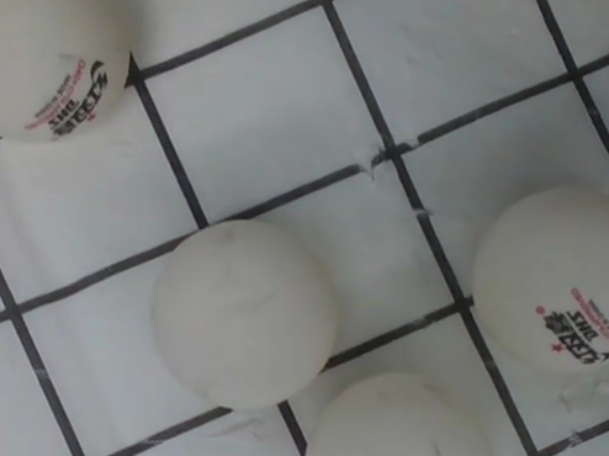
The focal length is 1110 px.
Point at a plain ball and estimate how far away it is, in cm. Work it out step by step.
Position in the image: (243, 290)
Opposite edges: (214, 226), (274, 403)
Apparent size = √((274 − 214)² + (403 − 226)²) = 187 px
Real size ≈ 3.8 cm
Distance from the camera = focal length × real size ÷ apparent size = 1110 × 3.8 ÷ 187 = 22.6 cm
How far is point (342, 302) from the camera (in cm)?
25.8
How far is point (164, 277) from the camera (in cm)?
23.0
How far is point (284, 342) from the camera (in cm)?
22.3
